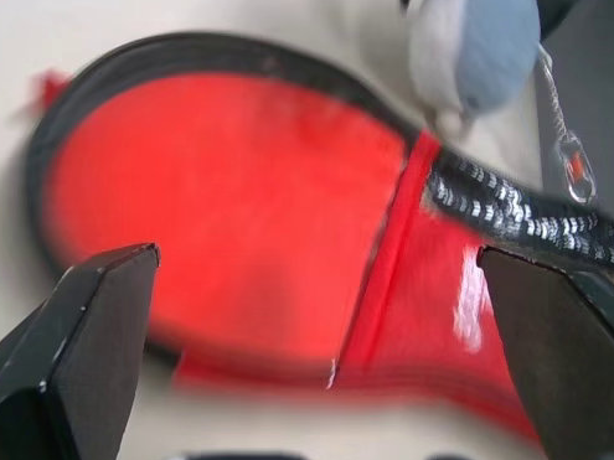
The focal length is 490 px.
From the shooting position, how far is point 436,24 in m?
0.239

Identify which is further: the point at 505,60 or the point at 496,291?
the point at 505,60

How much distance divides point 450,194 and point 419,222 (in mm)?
24

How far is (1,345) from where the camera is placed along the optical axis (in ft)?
0.201

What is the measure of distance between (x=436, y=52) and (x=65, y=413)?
234 millimetres

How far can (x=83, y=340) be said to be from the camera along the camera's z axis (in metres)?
0.064

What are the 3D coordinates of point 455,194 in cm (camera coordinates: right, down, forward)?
(6.8, -1.7, 22.9)

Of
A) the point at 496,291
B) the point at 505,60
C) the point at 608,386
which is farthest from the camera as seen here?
the point at 505,60

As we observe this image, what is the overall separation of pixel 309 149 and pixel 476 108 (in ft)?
0.302

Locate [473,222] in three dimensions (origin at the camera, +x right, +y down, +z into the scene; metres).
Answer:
(0.074, -0.003, 0.223)

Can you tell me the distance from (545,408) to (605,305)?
0.021 metres

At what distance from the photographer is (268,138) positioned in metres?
0.226

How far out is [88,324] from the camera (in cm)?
6.6

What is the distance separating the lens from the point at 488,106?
0.822 feet

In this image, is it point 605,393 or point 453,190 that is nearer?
point 605,393

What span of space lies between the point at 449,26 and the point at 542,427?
0.203 metres

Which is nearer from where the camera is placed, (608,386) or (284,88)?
(608,386)

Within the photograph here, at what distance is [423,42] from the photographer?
0.246 m

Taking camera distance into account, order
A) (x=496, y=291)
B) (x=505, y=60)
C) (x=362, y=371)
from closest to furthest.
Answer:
(x=496, y=291) → (x=362, y=371) → (x=505, y=60)

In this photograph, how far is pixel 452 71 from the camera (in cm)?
24.2

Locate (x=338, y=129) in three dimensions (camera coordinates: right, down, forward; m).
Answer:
(0.015, -0.049, 0.239)

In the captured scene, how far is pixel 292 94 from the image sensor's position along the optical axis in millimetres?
245

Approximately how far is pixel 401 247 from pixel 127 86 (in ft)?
0.459
